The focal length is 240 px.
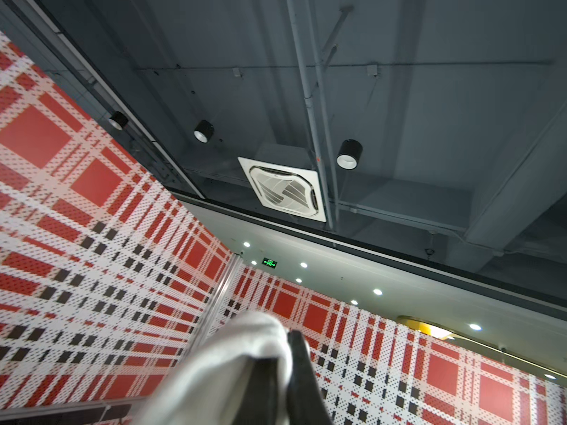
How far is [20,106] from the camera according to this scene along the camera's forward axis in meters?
0.36

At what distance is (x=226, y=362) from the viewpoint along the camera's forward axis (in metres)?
0.09

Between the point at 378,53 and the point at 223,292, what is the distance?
6.990 feet

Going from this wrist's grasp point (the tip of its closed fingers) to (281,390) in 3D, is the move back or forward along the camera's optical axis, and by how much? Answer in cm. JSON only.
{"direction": "back", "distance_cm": 2.8}

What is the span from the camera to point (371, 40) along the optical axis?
6.368 feet

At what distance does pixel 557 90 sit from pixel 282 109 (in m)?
2.22

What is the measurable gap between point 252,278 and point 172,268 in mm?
316

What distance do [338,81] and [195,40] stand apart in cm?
161.0

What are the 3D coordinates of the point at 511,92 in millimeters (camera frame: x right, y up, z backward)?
(1764, 872, -1856)

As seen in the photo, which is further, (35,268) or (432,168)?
(432,168)

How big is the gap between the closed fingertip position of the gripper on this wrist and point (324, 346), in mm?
746

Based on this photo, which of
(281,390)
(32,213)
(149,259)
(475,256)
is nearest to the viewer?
(281,390)

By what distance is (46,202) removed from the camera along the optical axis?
411 millimetres

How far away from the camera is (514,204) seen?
2.06 metres

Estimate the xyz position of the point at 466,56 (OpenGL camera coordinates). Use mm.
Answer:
(1358, 1087, -1783)

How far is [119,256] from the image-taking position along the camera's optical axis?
546 millimetres

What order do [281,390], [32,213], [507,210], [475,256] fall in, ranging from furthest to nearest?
[475,256]
[507,210]
[32,213]
[281,390]

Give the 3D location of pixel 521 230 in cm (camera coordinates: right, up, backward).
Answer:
(219.1, -15.0, -222.2)

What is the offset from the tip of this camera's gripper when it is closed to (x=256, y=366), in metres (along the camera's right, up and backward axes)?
(-0.007, 0.005, 0.019)

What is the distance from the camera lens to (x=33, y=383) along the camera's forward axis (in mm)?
454

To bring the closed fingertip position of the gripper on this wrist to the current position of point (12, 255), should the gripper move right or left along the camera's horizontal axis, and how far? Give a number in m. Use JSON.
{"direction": "left", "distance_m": 0.444}

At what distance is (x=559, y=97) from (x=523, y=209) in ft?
2.98

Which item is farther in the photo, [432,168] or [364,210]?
[364,210]

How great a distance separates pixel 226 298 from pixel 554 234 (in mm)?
3231

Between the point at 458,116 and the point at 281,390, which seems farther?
the point at 458,116

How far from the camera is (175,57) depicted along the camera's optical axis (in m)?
2.83

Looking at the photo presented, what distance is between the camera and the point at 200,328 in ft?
2.79
